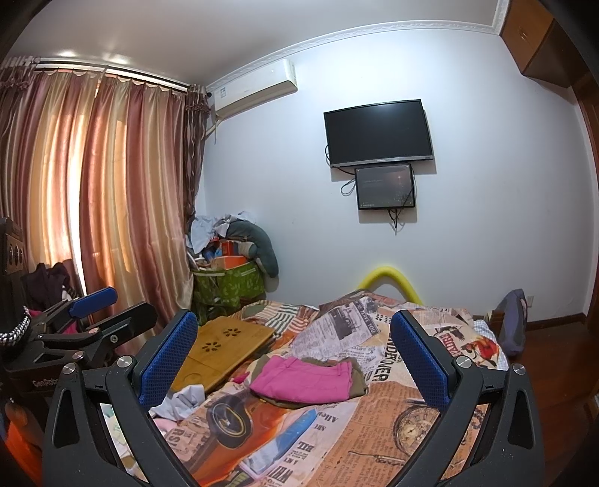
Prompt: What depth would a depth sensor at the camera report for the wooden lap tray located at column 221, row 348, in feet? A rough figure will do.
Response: 3

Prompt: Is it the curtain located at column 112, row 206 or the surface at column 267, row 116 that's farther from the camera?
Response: surface at column 267, row 116

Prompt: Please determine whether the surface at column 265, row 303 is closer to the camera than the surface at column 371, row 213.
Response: yes

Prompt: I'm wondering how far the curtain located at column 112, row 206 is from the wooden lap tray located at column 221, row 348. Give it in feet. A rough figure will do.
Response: 4

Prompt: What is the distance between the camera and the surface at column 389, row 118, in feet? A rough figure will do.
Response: 4

